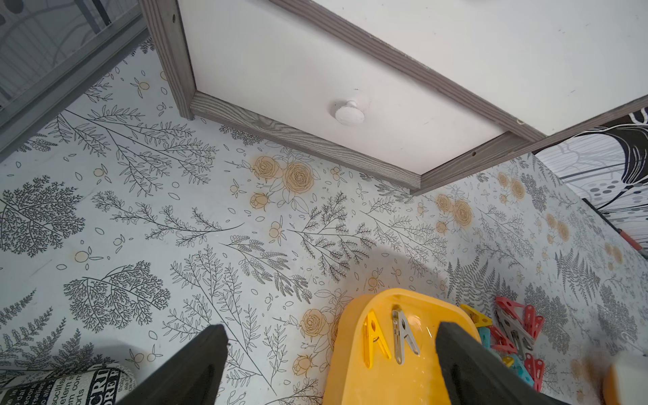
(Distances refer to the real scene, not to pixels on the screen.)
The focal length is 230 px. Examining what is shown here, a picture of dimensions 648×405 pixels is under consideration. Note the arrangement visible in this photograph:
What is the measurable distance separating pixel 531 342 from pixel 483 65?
0.415 metres

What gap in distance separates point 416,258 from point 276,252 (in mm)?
196

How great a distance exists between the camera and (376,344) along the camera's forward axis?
0.269 meters

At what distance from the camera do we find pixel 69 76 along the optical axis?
22.6 centimetres

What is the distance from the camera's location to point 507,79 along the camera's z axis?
14.8 centimetres

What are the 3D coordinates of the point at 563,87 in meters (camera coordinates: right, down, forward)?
(0.150, -0.070, 0.146)

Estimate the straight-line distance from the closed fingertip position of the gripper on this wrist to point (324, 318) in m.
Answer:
0.180

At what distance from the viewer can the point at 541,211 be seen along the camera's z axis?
0.463m

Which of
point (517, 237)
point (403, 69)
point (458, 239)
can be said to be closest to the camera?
point (403, 69)

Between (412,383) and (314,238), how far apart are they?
0.662 ft

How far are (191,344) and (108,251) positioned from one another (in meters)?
0.188

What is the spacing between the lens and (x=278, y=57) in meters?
0.180

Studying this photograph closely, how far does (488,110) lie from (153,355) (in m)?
0.334

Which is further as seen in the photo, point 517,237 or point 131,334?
point 517,237

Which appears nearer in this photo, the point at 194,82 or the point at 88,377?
the point at 88,377

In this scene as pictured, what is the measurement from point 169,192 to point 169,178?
1.4cm

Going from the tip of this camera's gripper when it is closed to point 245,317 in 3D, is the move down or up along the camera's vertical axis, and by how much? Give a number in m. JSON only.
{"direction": "down", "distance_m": 0.058}

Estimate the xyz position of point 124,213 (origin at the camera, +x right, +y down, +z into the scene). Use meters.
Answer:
(-0.190, 0.009, 0.212)

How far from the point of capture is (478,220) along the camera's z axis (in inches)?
15.35

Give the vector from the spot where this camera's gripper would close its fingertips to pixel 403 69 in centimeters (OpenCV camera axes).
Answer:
(5.0, -13.4, 5.7)

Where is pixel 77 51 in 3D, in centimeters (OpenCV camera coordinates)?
(-27.6, -15.7, 25.1)

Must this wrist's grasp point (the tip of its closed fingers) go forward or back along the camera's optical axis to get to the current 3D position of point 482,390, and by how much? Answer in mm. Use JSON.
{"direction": "back", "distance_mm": 29}

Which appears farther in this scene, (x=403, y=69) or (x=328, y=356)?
(x=328, y=356)

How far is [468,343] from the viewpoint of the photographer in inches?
3.05

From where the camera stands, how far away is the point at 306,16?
131 mm

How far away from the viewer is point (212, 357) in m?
0.086

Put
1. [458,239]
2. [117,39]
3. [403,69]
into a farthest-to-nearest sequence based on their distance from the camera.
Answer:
1. [458,239]
2. [117,39]
3. [403,69]
